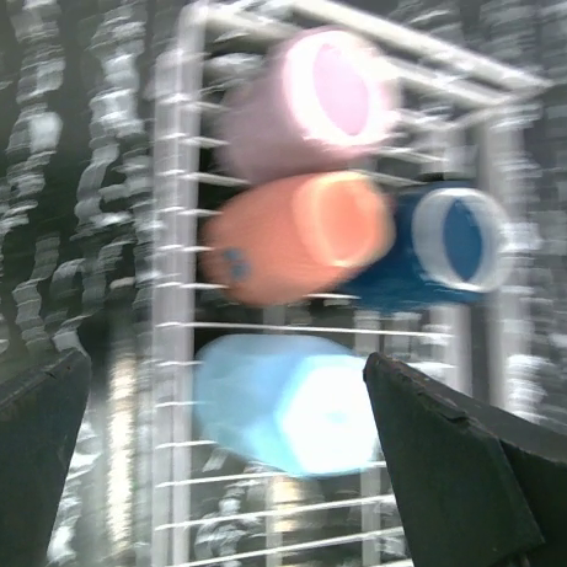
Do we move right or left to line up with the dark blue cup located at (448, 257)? Right
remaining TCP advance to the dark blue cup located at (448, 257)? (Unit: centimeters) Around 13.6 centimeters
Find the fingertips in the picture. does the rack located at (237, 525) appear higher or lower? Lower
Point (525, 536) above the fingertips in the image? No
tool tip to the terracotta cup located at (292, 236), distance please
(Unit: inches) Around 4.9 inches
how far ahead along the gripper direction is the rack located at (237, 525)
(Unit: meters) Around 0.025 meters
